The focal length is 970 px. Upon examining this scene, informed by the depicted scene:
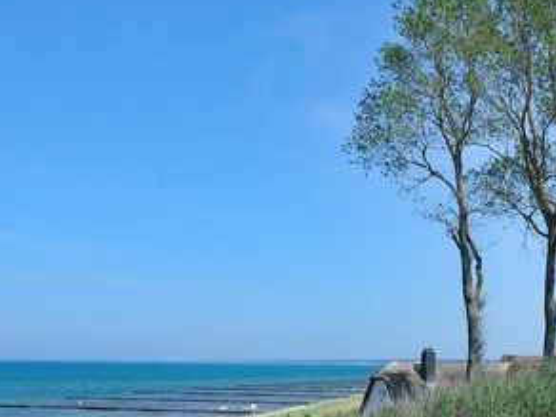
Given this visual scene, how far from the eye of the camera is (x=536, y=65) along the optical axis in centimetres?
2479

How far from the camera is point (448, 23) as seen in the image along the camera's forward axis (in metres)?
25.6

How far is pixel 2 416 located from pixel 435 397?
51.2m

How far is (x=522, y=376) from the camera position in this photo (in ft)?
50.8

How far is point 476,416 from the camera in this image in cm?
1311

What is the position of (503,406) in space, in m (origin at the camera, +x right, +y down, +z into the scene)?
(3.20, 2.80, 13.38)

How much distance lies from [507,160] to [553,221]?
2.16 metres

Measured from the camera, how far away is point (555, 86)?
80.4 feet

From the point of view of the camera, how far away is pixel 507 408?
43.8 ft

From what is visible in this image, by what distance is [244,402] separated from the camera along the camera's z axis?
77600 mm

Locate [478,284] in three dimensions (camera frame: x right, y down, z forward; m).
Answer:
(5.34, 2.02, 25.39)

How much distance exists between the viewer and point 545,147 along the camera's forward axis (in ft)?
82.9

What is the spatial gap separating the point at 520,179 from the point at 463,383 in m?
11.9

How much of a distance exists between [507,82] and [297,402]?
54037mm

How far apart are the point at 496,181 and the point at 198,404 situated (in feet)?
180

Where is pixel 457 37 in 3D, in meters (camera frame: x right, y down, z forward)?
(4.72, -4.47, 25.52)

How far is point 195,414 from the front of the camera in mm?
62796

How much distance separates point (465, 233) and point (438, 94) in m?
3.77
